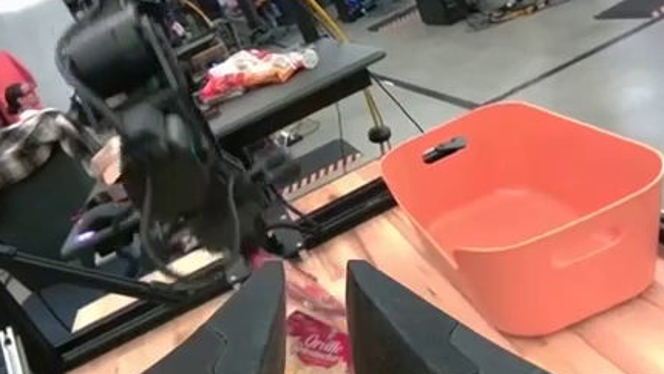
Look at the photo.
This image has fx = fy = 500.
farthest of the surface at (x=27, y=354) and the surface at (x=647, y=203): The surface at (x=27, y=354).
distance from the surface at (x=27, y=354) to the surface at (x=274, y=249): 38.8 centimetres.
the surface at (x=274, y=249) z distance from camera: 72.2 centimetres.
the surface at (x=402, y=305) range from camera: 8.3 centimetres.
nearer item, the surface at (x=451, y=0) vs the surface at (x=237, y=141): The surface at (x=237, y=141).
